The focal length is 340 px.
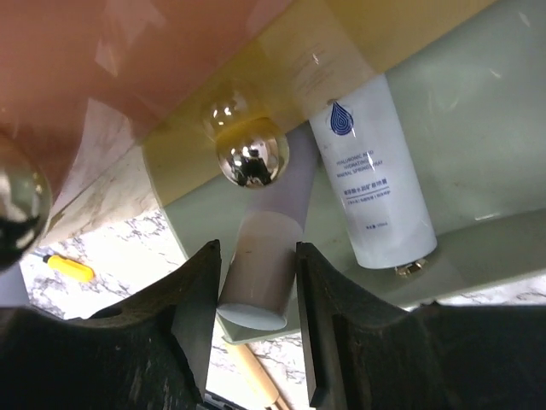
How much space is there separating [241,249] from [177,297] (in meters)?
0.048

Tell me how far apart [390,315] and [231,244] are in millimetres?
148

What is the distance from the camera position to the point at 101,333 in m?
0.045

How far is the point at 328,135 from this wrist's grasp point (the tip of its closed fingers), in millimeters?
65

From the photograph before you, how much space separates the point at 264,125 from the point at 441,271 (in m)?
0.106

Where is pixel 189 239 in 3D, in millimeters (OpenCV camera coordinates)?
(-51, 19, 199)

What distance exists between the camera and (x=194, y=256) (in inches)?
4.95

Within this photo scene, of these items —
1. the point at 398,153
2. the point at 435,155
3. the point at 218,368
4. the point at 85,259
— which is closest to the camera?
the point at 398,153

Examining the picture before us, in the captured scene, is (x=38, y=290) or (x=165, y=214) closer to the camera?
(x=165, y=214)

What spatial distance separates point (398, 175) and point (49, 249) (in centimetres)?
51.8

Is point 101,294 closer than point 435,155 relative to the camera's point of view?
No

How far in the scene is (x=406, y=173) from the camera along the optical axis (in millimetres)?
166

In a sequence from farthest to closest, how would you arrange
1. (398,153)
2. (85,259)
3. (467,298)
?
1. (85,259)
2. (467,298)
3. (398,153)

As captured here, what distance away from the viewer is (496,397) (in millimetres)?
29

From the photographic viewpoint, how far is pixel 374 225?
166mm

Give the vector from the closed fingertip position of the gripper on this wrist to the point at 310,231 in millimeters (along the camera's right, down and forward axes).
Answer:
(30, -4, 78)

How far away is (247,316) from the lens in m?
0.129

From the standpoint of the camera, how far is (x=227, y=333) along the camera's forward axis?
19.7 cm

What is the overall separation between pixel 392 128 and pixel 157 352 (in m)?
0.143

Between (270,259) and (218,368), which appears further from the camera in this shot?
(218,368)

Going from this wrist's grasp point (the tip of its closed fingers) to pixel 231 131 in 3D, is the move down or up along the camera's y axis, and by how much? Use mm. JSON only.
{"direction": "up", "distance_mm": 42}

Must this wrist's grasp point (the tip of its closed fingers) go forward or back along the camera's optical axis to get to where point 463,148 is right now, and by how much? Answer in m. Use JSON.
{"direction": "forward", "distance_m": 0.031}

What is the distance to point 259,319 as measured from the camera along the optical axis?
0.424ft

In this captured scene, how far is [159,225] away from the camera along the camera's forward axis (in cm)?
34.8

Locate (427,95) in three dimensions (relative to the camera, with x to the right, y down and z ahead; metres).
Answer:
(0.083, -0.061, 0.181)

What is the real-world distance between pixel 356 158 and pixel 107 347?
0.450ft

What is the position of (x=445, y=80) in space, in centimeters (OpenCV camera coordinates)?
(9.1, -6.7, 17.6)
